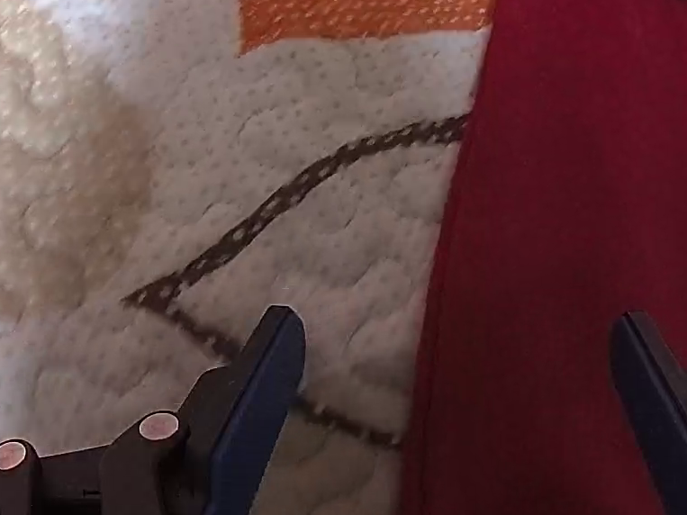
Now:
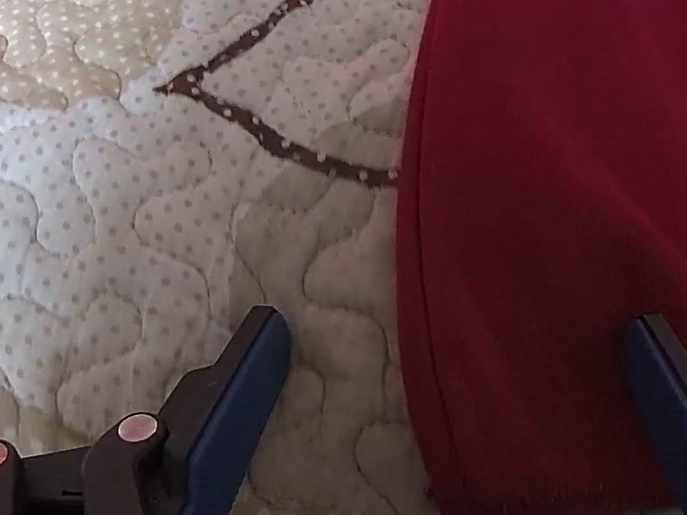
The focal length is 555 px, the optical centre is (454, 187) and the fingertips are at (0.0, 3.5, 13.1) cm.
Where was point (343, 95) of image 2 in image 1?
[340, 335]
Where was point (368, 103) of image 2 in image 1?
[368, 348]
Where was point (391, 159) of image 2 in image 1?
[394, 419]
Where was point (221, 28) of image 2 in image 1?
[197, 221]
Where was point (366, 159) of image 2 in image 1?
[366, 416]
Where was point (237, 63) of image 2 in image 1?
[218, 278]
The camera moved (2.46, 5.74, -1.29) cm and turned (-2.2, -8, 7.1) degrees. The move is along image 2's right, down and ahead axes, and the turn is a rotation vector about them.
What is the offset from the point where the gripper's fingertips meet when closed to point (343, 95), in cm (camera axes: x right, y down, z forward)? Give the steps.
Same point in image 1: (340, 335)
Lens distortion: small
Without the rotation = (340, 335) rotated by (2.2, 8, -7.1) degrees = (437, 318)
Parallax in y = 318 - 95 = 223 px
Pixels from centre = 318 - 187 = 131 px
Depth = (focal length * move down - pixels from centre * move ahead) / parallax = (555 * 5.74 - 131 * (-1.29)) / 223 = (3185.7 - (-168.99)) / 223 = 3354.69 / 223 = 15.0 cm
Right of the camera = (x - centre x) * depth / focal length = (343 - 454) * 15.0 / 555 = -3.0 cm
Down from the camera = (y - centre y) * depth / focal length = (95 - 187) * 15.0 / 555 = -2.5 cm
Offset = (right, down, depth) - fingertips = (-3.0, -2.5, 15.0) - (0.0, 3.5, 13.1) = (-3.0, -6.0, 1.9) cm
If I closed now, would that point be between the fingertips? no
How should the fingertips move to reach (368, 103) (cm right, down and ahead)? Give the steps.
Same point in image 1: (368, 348)
Lens distortion: small
Without the rotation = (368, 348) rotated by (2.2, 8, -7.1) degrees = (465, 328)
Parallax in y = 328 - 103 = 225 px
Pixels from centre = 328 - 187 = 141 px
Depth = (focal length * move down - pixels from centre * move ahead) / parallax = (555 * 5.74 - 141 * (-1.29)) / 225 = (3185.7 - (-181.89)) / 225 = 3367.59 / 225 = 15.0 cm
Right of the camera = (x - centre x) * depth / focal length = (368 - 454) * 15.0 / 555 = -2.3 cm
Down from the camera = (y - centre y) * depth / focal length = (103 - 187) * 15.0 / 555 = -2.3 cm
Offset = (right, down, depth) - fingertips = (-2.3, -2.3, 15.0) - (0.0, 3.5, 13.1) = (-2.3, -5.8, 1.9) cm
If I closed now, would that point be between the fingertips? no
